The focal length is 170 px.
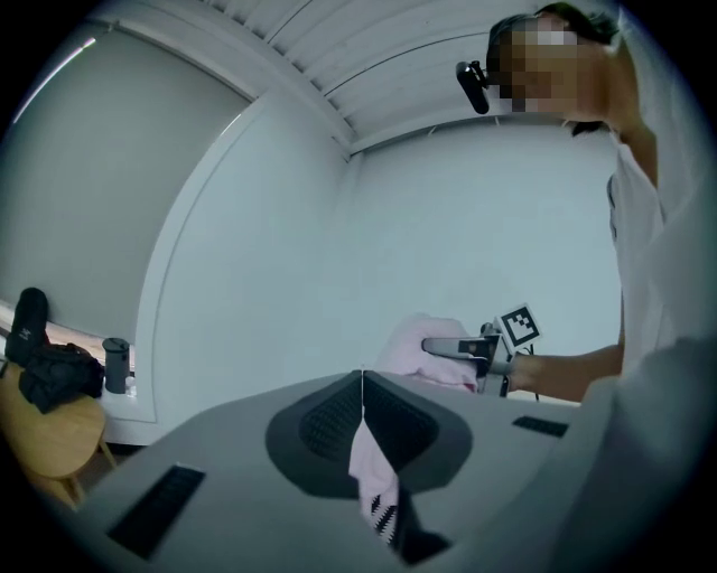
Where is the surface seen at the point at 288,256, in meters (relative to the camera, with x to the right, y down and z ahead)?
(-0.461, -0.197, 1.053)

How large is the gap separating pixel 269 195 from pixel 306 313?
83.4cm

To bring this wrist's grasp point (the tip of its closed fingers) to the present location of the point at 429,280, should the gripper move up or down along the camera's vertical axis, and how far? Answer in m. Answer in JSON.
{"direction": "up", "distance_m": 0.086}

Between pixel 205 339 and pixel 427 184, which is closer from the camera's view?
pixel 205 339

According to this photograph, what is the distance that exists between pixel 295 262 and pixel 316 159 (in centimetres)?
85.3

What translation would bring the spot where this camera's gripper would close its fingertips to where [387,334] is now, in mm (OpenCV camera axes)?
(141, 196, 754)

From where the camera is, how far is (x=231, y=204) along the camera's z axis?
0.74m

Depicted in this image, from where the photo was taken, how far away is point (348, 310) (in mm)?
1024

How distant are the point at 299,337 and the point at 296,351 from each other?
4.29 inches

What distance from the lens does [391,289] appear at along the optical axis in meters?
0.91

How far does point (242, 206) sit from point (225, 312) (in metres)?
0.59

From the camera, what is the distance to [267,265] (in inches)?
37.17

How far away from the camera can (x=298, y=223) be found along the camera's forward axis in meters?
1.09

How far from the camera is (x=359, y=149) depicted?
1.31m

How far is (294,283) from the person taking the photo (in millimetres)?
1096

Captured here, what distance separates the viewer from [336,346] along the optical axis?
3.281ft

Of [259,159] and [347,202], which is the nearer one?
[259,159]

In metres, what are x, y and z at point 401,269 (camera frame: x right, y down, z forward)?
(0.236, -0.098, 0.913)

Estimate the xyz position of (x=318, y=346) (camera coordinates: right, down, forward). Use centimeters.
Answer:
(-26.9, 40.1, 108.5)

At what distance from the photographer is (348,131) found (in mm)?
1244

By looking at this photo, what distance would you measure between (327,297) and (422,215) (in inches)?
31.62

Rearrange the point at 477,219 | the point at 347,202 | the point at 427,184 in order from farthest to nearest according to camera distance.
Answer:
the point at 347,202 > the point at 427,184 > the point at 477,219

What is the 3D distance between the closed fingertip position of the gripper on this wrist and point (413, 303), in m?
0.77

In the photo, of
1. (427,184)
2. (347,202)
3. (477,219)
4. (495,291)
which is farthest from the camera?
(347,202)

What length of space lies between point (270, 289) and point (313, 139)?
1.22 metres

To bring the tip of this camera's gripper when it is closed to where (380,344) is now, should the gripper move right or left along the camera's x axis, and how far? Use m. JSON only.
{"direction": "right", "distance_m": 0.107}
